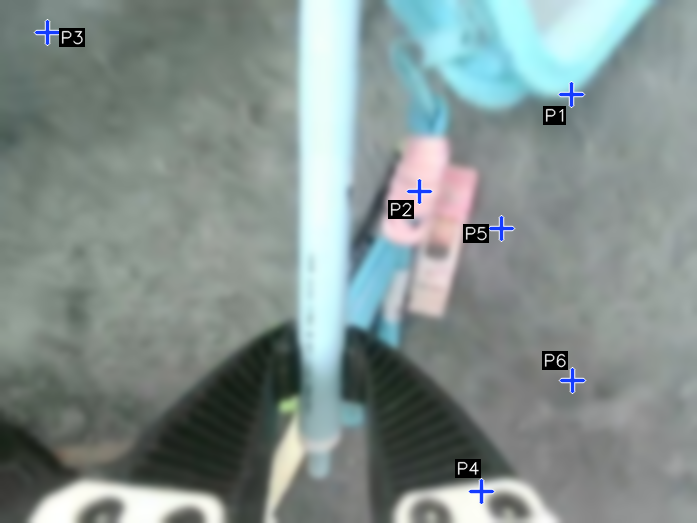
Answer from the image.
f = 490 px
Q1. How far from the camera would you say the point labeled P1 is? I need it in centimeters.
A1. 20.7 cm

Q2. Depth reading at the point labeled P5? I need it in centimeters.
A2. 21.3 cm

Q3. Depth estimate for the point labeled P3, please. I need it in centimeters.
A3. 17.7 cm

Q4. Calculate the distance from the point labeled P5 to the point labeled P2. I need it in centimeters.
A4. 6.3 cm

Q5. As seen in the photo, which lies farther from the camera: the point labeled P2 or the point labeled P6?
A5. the point labeled P6

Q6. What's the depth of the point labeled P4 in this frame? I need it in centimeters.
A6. 7.6 cm

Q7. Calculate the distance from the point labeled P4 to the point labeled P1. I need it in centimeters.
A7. 18.3 cm

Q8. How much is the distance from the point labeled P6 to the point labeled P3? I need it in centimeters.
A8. 25.9 cm

